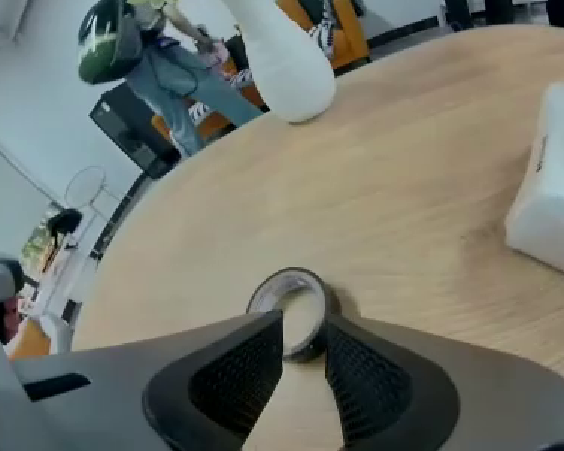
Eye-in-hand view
Assess if the point at (485, 190) is at a larger distance from the camera than the point at (506, 242).
yes

How much is the distance from the point at (355, 111) to the roll near (291, 281)? (Unit: cm) Just the number.
20.7

dist the point at (485, 190) to the point at (345, 162)? (Unit: cm) Just the number.
11.8

Pick the nearer of the point at (97, 188) and the roll near (291, 281).
roll near (291, 281)

Estimate the camera's range to the point at (220, 3). (Unit: cm) Just the number.
128.9

At what distance from the camera does the point at (345, 162) appear? (Unit: cm) Just the number.
19.6

